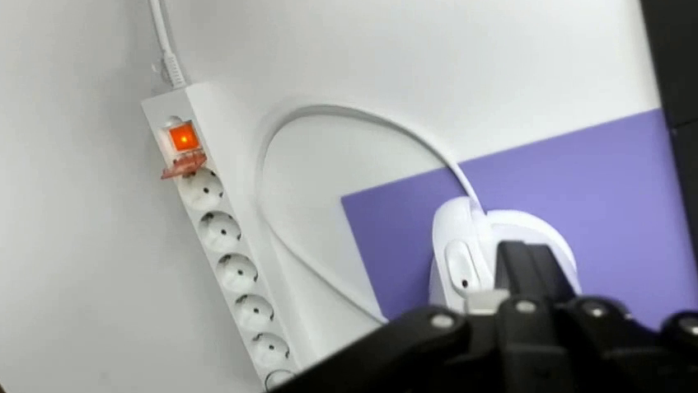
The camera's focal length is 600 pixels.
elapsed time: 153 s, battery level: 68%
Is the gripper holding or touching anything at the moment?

It seems to be at the white device with a cord, though it's hard to tell whether it's actually gripping it.

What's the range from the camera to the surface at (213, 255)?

approx. 57.3 cm

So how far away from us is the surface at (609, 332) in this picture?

approx. 11.3 cm

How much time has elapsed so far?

So far, 153 seconds have elapsed.

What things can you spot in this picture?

I can see a power strip with a lit switch, a white device with a cord, a flat sheet under it, part of a black gripper and a dark object at the edge.

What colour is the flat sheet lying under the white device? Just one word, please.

Purple

